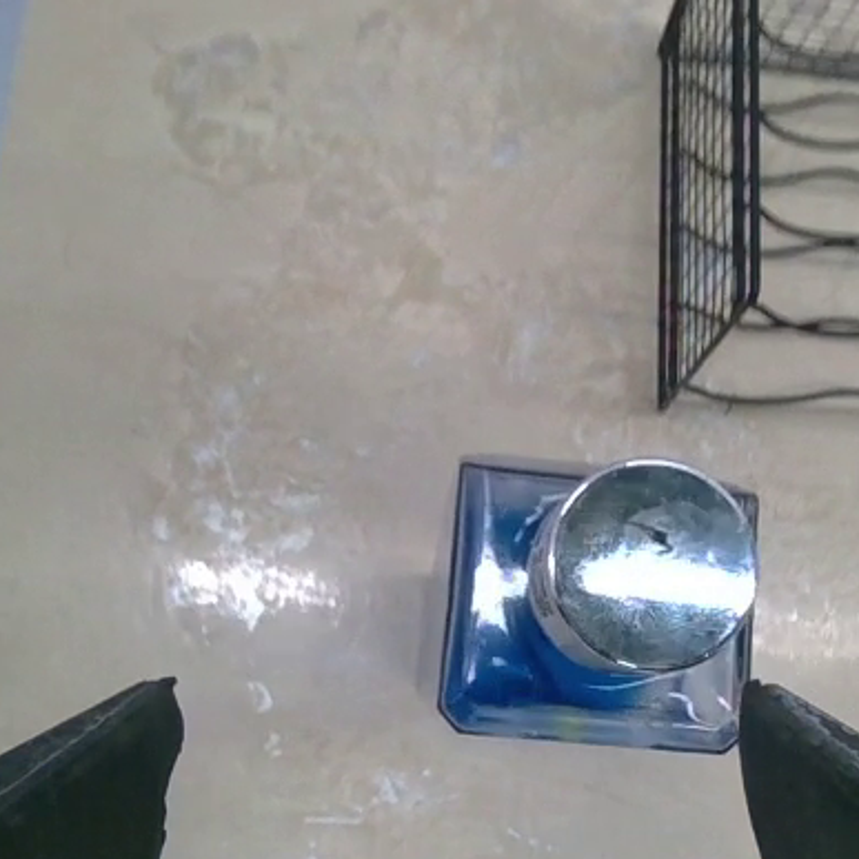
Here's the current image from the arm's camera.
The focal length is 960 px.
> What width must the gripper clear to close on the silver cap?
roughly 3.5 centimetres
